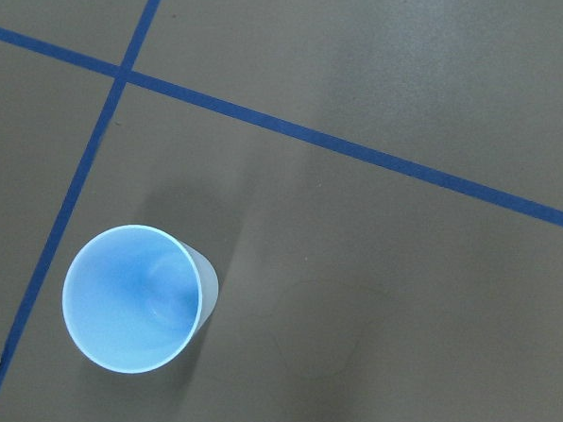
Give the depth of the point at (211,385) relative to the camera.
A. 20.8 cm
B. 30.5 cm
B. 30.5 cm
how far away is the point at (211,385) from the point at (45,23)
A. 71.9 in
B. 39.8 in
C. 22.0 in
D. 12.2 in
D. 12.2 in
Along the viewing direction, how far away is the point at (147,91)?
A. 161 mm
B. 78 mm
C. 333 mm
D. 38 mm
C. 333 mm
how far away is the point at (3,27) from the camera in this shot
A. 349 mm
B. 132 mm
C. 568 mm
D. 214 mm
A. 349 mm
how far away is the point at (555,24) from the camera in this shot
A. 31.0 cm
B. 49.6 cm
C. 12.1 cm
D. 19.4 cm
A. 31.0 cm
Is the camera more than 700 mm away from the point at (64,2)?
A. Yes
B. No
B. No
